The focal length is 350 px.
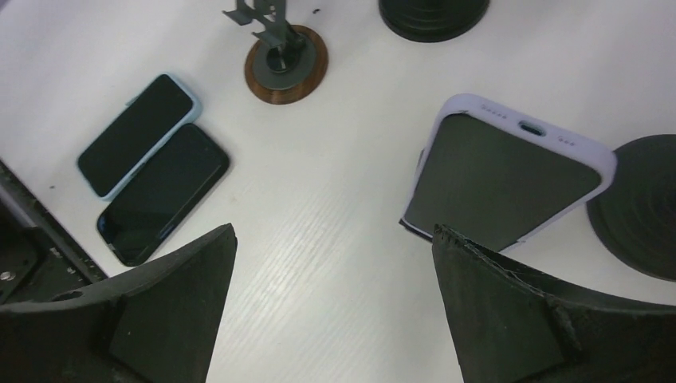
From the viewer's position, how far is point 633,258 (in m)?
0.253

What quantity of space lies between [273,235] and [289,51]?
0.188m

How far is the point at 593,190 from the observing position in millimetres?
142

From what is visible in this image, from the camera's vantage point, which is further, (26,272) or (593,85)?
(26,272)

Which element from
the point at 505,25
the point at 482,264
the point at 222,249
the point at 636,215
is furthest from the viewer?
the point at 505,25

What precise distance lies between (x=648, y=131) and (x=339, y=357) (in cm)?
31.5

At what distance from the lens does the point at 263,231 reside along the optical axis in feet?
1.078

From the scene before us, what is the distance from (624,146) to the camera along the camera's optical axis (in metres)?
0.271

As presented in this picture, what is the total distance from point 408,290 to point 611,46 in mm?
280

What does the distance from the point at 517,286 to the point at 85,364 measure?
9.0 cm

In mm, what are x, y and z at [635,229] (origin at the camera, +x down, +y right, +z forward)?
(27, 222, 253)

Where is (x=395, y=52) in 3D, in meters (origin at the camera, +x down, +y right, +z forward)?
(-0.142, 0.060, 0.346)

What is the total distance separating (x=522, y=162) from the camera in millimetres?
150

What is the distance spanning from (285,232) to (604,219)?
26.1cm

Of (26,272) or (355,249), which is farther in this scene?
(26,272)

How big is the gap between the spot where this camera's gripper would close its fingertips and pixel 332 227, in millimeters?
166

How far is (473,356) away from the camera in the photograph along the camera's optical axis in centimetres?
10.4

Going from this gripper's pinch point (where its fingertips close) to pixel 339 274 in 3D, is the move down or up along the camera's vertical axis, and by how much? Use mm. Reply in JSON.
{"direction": "down", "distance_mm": 55}

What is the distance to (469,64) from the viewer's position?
327 millimetres

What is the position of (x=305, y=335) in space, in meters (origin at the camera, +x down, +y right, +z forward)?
(0.123, -0.026, 0.297)

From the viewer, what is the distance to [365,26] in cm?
36.1

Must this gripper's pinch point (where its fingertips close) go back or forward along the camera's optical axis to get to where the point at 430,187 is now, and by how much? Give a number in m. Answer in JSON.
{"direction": "forward", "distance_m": 0.062}

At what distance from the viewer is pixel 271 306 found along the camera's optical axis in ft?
1.015

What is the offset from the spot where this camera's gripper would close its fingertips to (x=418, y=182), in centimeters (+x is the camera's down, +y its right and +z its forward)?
(-2.3, 5.2, 6.2)

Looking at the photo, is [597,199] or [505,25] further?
[505,25]

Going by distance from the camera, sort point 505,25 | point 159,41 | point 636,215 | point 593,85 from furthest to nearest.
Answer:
point 159,41
point 505,25
point 593,85
point 636,215
